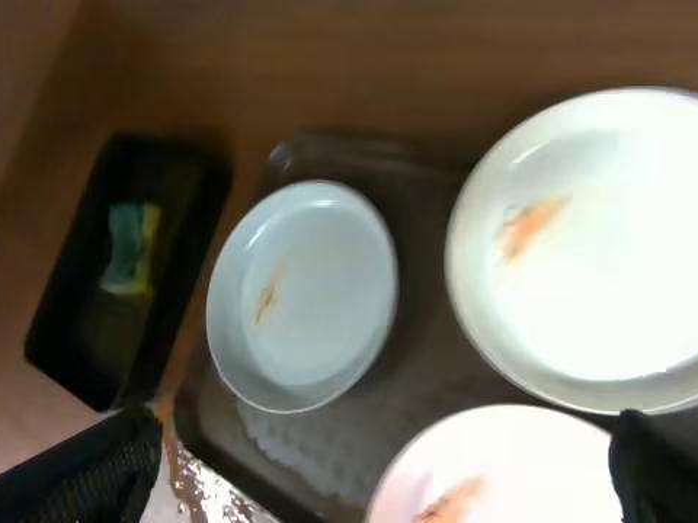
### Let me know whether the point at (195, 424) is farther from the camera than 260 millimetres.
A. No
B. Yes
B.

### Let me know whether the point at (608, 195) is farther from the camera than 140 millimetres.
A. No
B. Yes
B.

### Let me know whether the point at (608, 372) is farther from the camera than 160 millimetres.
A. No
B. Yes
B.

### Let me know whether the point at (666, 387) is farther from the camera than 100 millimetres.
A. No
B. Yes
B.

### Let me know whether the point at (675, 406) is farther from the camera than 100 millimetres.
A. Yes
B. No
A.

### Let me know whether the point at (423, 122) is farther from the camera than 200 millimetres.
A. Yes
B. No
A.

